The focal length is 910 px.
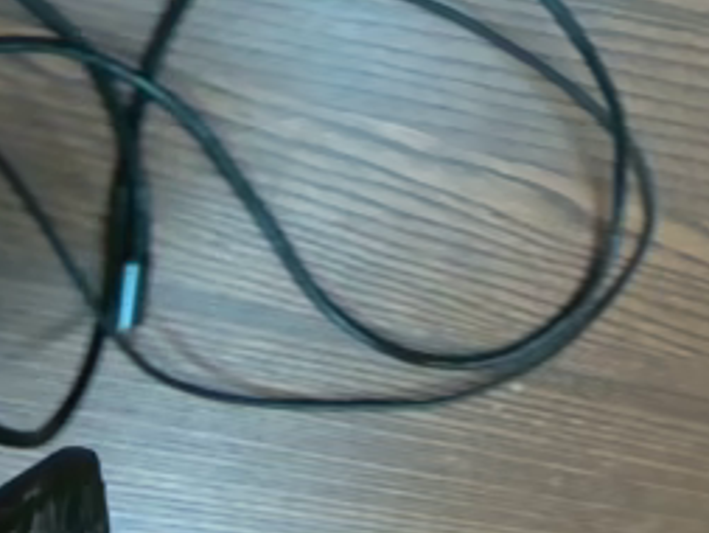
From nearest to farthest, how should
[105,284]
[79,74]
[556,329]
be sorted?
[79,74] < [105,284] < [556,329]

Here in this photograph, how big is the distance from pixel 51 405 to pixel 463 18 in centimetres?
19.2

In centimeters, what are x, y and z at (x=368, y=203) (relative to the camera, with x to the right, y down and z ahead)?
(0.6, -2.3, 32.4)

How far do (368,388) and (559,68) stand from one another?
0.452ft

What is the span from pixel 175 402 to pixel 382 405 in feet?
0.247

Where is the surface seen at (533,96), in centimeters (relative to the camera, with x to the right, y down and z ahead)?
(6.6, -6.2, 32.6)

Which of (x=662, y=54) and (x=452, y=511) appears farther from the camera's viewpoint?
(x=452, y=511)

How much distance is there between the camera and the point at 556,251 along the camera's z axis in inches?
13.65

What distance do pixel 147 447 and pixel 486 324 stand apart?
0.426ft

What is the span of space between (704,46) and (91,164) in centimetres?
22.8

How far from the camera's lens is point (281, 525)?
354 millimetres

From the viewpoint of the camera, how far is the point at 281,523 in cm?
35.4

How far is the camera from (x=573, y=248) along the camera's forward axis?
0.348 meters

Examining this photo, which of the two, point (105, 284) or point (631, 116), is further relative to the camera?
point (631, 116)

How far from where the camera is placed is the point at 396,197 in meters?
0.326

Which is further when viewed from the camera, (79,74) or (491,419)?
(491,419)

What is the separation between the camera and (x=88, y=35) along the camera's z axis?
28.8cm

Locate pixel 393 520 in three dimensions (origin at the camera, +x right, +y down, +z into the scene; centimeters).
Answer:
(1.6, 9.8, 36.5)

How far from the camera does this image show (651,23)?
32.8cm

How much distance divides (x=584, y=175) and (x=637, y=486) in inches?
5.58

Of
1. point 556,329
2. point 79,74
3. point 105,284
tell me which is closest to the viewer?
point 79,74

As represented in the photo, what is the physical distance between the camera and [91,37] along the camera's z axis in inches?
11.34

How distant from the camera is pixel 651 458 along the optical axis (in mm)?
387
